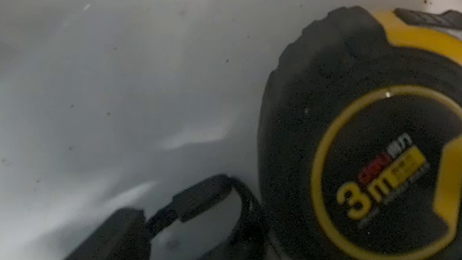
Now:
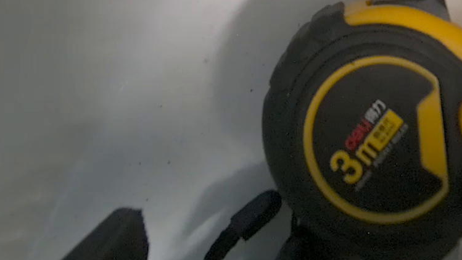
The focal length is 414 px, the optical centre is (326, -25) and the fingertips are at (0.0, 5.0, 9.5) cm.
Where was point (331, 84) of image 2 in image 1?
[359, 108]
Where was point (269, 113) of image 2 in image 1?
[277, 125]
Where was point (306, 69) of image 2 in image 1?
[333, 85]
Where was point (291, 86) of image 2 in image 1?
[312, 101]
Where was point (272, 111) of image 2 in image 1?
[283, 125]
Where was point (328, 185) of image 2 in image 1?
[328, 218]
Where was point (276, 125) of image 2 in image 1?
[284, 141]
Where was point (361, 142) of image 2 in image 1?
[376, 176]
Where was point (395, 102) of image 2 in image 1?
[422, 139]
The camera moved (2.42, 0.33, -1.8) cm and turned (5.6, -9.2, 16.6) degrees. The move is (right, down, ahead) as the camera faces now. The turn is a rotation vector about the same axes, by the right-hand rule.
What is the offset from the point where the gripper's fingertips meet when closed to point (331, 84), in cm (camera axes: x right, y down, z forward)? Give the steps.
In image 1: (359, 108)
Lens distortion: small
With the camera's turn undone = (359, 108) rotated by (-5.6, 9.2, -16.6) degrees = (475, 133)
Disparity in x = 475 - 331 = 144 px
Pixels from centre = 475 - 326 = 149 px
Depth = (focal length * move right - pixels from centre * move ahead) / disparity = (414 * 2.42 - 149 * (-1.8)) / 144 = (1001.88 - (-268.2)) / 144 = 1270.08 / 144 = 8.8 cm
Right of the camera = (x - centre x) * depth / focal length = (331 - 326) * 8.8 / 414 = 0.1 cm
Down from the camera = (y - centre y) * depth / focal length = (84 - (-25)) * 8.8 / 414 = 2.3 cm
Offset = (right, down, depth) - fingertips = (0.1, 2.3, 8.8) - (0.0, 5.0, 9.5) = (0.1, -2.7, -0.7) cm
Would closing now pinch that exact spot? no
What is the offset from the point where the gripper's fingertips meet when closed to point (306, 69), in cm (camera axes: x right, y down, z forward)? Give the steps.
In image 1: (333, 85)
Lens distortion: small
With the camera's turn undone = (333, 85) rotated by (-5.6, 9.2, -16.6) degrees = (440, 115)
Disparity in x = 440 - 306 = 134 px
Pixels from centre = 440 - 326 = 114 px
Depth = (focal length * move right - pixels from centre * move ahead) / disparity = (414 * 2.42 - 114 * (-1.8)) / 134 = (1001.88 - (-205.2)) / 134 = 1207.08 / 134 = 9.0 cm
Right of the camera = (x - centre x) * depth / focal length = (306 - 326) * 9.0 / 414 = -0.4 cm
Down from the camera = (y - centre y) * depth / focal length = (69 - (-25)) * 9.0 / 414 = 2.0 cm
Offset = (right, down, depth) - fingertips = (-0.4, 2.0, 9.0) - (0.0, 5.0, 9.5) = (-0.4, -3.0, -0.5) cm
Would closing now pinch that exact spot? no
